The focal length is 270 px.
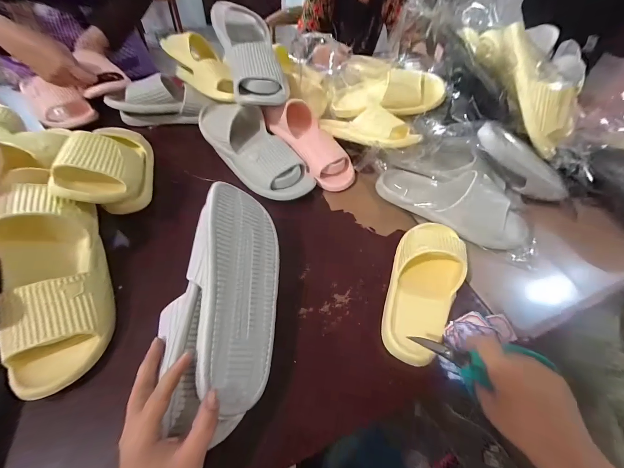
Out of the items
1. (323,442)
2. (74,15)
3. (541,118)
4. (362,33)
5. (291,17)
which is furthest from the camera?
(291,17)

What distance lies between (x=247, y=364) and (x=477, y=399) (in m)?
0.254

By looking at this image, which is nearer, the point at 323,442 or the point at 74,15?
the point at 323,442

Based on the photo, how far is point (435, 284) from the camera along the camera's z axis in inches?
16.15

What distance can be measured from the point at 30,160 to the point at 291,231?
44.1 centimetres

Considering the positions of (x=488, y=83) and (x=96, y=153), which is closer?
(x=96, y=153)

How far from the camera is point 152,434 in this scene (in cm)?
23.2

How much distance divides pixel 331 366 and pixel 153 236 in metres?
0.351

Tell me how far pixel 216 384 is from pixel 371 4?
4.151ft

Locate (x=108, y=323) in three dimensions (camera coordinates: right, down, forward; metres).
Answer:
(-0.265, 0.117, 0.349)

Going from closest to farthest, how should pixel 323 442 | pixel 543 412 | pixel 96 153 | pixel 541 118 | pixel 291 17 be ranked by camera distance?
pixel 543 412 → pixel 323 442 → pixel 96 153 → pixel 541 118 → pixel 291 17

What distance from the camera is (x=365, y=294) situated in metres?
0.418

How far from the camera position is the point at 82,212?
374mm

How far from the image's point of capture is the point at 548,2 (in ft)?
3.039

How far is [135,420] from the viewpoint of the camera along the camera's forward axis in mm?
236

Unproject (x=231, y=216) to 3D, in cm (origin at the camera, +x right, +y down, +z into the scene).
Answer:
(-10.2, -2.2, 34.2)

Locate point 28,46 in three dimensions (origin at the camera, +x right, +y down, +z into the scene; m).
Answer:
(-0.507, -0.336, 0.478)

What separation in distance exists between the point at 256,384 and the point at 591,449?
1.027 feet

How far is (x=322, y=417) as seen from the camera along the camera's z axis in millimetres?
337

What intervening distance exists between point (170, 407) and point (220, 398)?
4.5cm

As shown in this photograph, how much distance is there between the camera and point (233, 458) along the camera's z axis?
0.938 feet

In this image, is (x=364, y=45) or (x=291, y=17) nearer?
(x=364, y=45)

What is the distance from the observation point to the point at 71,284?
33.5cm
